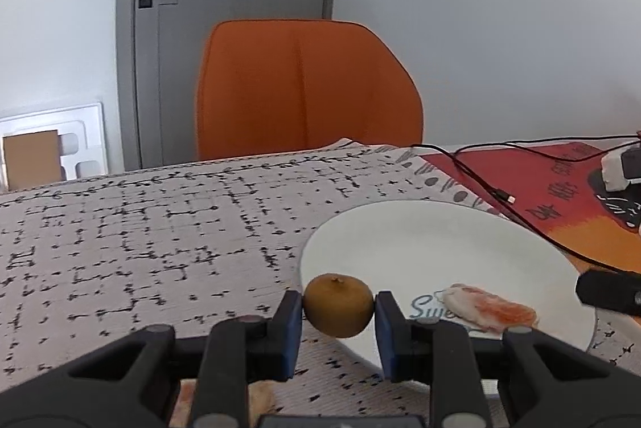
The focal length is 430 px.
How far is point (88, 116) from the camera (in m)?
1.384
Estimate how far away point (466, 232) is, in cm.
34.7
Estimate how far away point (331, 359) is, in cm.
24.4
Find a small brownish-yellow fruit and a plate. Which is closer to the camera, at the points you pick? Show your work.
Small brownish-yellow fruit: pixel (337, 302), depth ≈ 13.5 cm
Plate: pixel (406, 248), depth ≈ 33.7 cm
Comparison: 13.5 < 33.7
Answer: small brownish-yellow fruit
